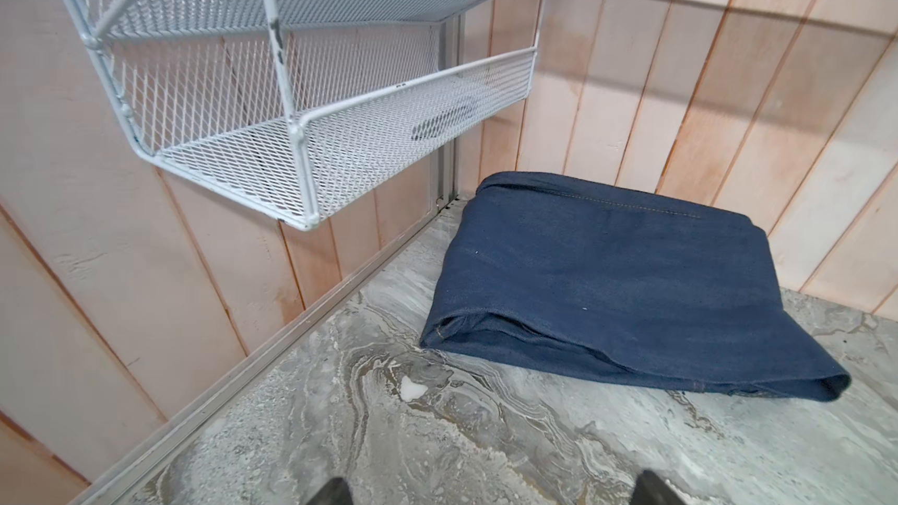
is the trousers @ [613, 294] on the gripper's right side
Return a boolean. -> true
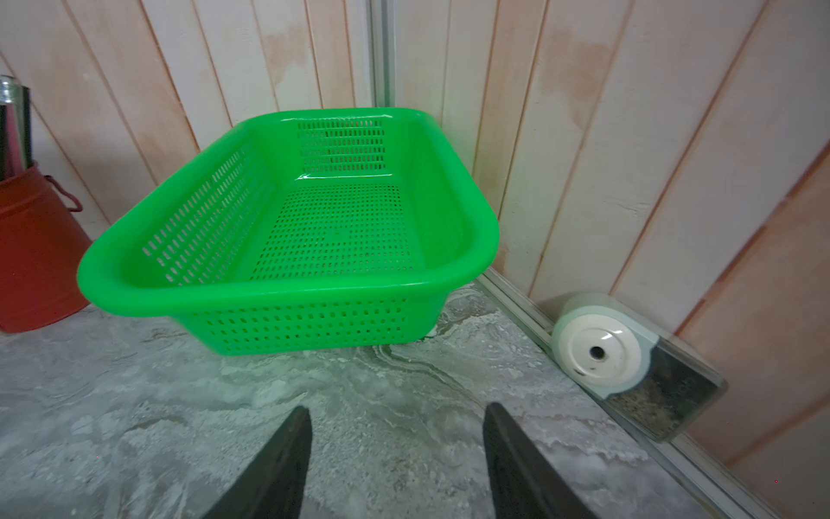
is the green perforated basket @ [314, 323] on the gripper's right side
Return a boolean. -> false
